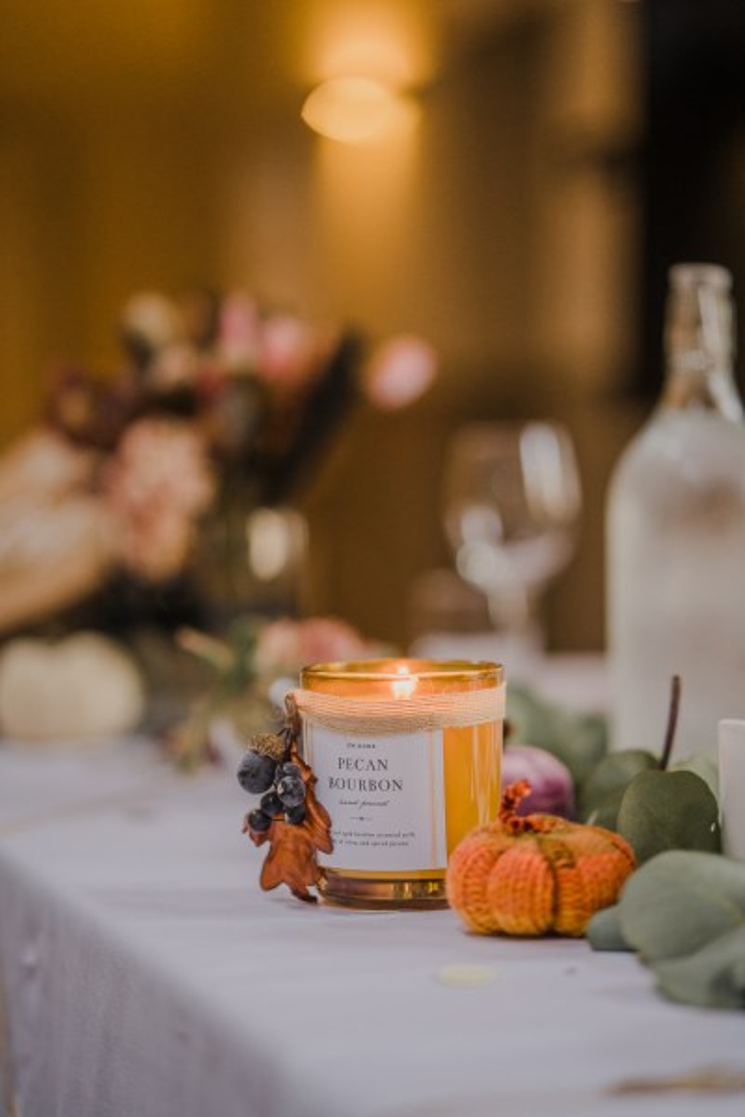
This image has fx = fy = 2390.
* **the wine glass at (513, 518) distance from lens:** 1769 mm.
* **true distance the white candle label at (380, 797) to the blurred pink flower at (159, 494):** 595 mm.
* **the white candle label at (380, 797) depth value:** 880 mm.
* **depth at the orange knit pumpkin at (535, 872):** 827 mm.
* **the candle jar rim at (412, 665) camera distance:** 965 mm.
